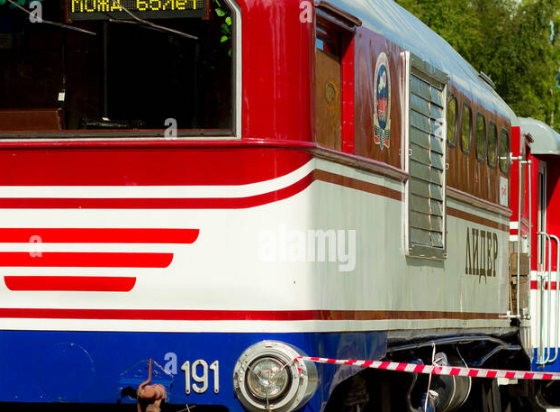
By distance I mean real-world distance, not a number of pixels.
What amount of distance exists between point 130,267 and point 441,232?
326 cm

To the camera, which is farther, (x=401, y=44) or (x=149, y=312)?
(x=401, y=44)

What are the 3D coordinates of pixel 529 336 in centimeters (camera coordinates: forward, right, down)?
(1367, 255, 133)

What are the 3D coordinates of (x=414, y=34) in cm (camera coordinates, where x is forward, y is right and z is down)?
(991, 98, -125)

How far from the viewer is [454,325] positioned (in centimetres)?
1029

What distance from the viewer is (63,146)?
23.6 feet

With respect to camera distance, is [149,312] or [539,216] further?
[539,216]

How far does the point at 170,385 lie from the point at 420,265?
265 cm

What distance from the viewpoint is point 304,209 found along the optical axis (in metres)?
7.10

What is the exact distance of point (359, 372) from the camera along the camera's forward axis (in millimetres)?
8210

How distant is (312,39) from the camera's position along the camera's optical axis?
7.29 meters

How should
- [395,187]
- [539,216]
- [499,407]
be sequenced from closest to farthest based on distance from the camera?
1. [395,187]
2. [499,407]
3. [539,216]

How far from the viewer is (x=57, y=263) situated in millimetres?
7180

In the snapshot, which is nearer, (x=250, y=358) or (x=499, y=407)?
(x=250, y=358)

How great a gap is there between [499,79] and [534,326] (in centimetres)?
2944

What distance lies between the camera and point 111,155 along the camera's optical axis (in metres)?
7.15

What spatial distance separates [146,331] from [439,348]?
3.75 meters

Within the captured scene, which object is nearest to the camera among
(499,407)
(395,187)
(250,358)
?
(250,358)

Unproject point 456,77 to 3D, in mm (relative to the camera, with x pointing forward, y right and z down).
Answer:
(10611, 1386, -999)

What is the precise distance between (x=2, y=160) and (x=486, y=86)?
268 inches

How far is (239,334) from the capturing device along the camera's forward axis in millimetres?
7021

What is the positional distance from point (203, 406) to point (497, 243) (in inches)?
208

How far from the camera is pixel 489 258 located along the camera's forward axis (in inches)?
457
